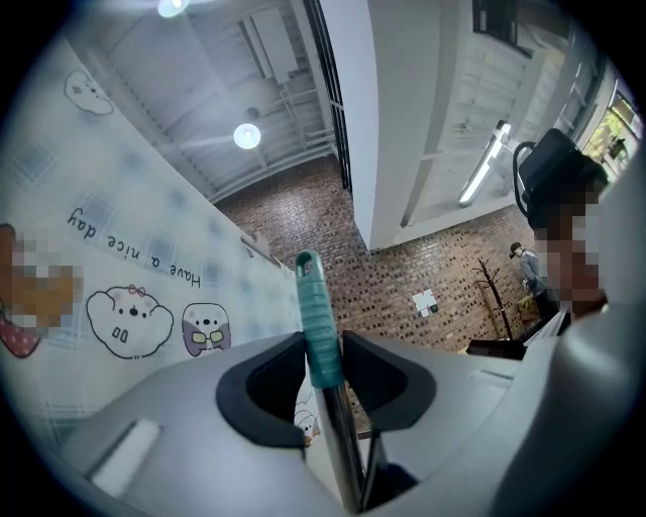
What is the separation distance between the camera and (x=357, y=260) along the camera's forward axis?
224.4cm

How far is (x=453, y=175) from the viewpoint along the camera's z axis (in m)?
1.68

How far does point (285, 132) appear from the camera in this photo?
2.98 meters

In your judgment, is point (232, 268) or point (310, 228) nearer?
point (232, 268)

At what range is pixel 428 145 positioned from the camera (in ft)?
3.35

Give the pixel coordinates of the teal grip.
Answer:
[318,323]

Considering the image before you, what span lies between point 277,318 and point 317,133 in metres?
4.25

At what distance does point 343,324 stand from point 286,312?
179.0cm

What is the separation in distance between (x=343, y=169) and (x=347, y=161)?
23.7cm

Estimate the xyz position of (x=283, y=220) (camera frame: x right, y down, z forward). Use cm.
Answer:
(-79.5, -72.0, 288.2)

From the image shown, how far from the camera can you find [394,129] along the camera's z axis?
73.6 centimetres

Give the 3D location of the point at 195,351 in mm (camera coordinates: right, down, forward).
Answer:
(-128, 95, 110)

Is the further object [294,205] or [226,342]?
[294,205]

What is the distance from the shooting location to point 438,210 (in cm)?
230.2

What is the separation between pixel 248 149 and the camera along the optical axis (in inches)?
121.38

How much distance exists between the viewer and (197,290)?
0.14 metres

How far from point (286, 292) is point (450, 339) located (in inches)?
91.96

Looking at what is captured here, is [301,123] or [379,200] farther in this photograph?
[301,123]
